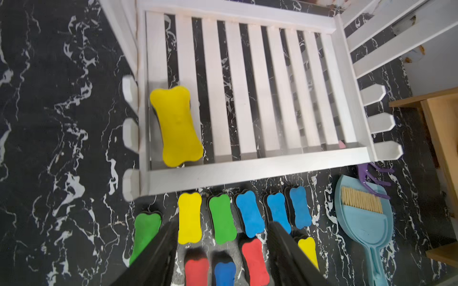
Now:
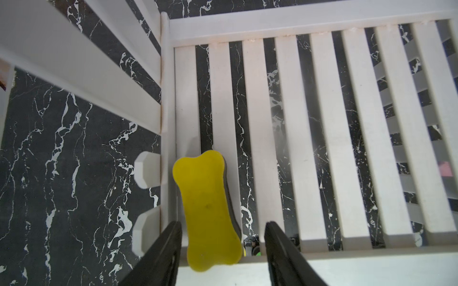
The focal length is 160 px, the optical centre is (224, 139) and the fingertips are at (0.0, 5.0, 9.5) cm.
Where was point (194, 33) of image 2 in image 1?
[163, 2]
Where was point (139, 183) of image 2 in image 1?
[127, 97]
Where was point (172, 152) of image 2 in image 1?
[146, 89]
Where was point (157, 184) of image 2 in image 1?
[136, 108]
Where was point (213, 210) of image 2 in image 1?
[182, 125]
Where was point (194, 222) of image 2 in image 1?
[168, 133]
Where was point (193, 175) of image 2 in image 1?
[166, 101]
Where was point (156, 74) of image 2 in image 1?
[133, 23]
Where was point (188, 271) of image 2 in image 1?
[163, 173]
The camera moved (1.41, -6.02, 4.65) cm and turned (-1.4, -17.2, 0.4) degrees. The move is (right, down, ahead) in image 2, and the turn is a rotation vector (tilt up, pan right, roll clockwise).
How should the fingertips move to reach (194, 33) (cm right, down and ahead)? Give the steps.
In image 1: (163, 2)
Lens distortion: small, but non-square pixels can throw off triangulation
Depth by eye ≈ 14.2 cm
Right of the camera ≈ -2.7 cm
Down from the camera ≈ -8.8 cm
Offset = (right, down, depth) − fingertips = (-2.7, -8.8, 14.2) − (0.0, 5.0, 9.5) = (-2.7, -13.8, 4.7) cm
If I closed now, would that point be between the fingertips? no
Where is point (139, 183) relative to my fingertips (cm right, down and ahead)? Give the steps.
In image 1: (127, 97)
Lens distortion: small
Corrected for the turn = (127, 97) rotated by (1.4, 17.2, -0.4) degrees = (183, 99)
Parallax in y = 99 − 183 = -84 px
Pixels from centre = 99 − 139 = -40 px
Depth = (focal length × move down − pixels from centre × move ahead) ÷ parallax = (160 × (-6.02) − (-40) × 4.65) ÷ (-84) = (-963.2 − (-186)) ÷ (-84) = -777.2 ÷ (-84) = 9.3 cm
Right of the camera = (x − centre x) × depth ÷ focal length = (139 − 224) × 9.3 ÷ 160 = -4.9 cm
Down from the camera = (y − centre y) × depth ÷ focal length = (183 − 139) × 9.3 ÷ 160 = 2.6 cm
Offset = (right, down, depth) − fingertips = (-4.9, 2.6, 9.3) − (0.0, 5.0, 9.5) = (-4.9, -2.4, -0.2) cm
If I closed now, would that point be between the fingertips? no
